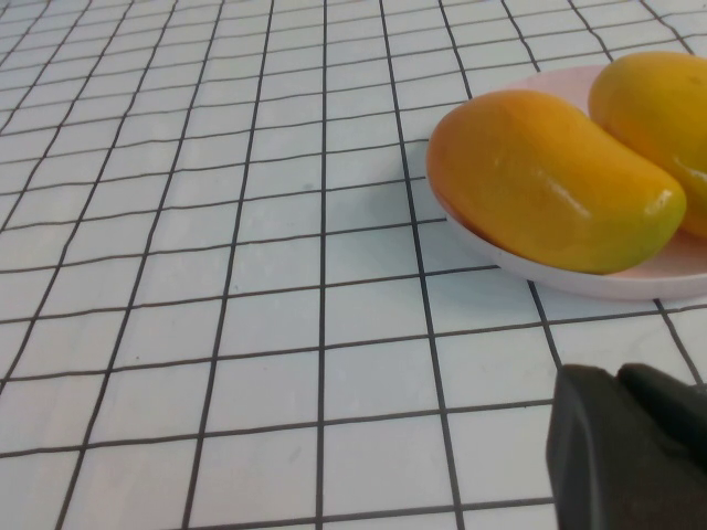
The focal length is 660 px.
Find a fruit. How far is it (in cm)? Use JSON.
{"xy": [524, 170], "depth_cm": 28.3}
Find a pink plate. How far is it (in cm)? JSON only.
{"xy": [674, 275], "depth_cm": 29.5}
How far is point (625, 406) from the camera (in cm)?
9.5
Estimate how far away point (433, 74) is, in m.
0.479
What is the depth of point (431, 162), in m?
0.334
